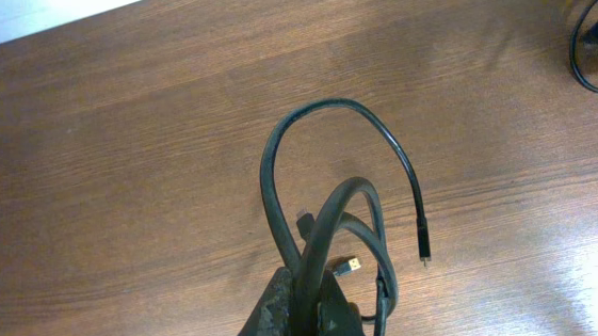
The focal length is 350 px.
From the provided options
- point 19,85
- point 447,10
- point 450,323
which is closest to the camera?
point 450,323

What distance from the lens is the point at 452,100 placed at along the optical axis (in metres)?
0.446

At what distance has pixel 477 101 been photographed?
44.2 centimetres

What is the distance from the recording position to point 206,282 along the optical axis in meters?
0.464

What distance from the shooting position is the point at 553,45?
43.6 cm

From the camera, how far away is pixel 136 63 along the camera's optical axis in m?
0.515

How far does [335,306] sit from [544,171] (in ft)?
1.513

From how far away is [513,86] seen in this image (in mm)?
437

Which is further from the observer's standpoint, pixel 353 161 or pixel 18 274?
pixel 18 274

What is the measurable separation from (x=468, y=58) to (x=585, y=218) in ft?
0.808

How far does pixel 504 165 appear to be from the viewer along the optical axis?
0.428 meters

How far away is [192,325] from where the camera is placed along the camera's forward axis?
46.0 centimetres

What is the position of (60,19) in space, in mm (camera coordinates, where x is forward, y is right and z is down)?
(530, -361, -225)

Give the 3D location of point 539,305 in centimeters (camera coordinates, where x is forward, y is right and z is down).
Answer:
(40.5, 29.1, 16.6)

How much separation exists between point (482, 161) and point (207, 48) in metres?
0.408

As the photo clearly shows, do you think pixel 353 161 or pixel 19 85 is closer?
pixel 353 161

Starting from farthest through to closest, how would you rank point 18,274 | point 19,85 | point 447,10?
point 19,85 → point 18,274 → point 447,10

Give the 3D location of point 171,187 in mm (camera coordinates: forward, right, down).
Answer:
(486, -177, 26)

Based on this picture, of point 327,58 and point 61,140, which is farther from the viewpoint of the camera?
point 61,140

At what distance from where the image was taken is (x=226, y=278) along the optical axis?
46.1 cm

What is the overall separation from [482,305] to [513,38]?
346 mm

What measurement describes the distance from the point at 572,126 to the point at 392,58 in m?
0.243

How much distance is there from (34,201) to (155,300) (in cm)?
23.5
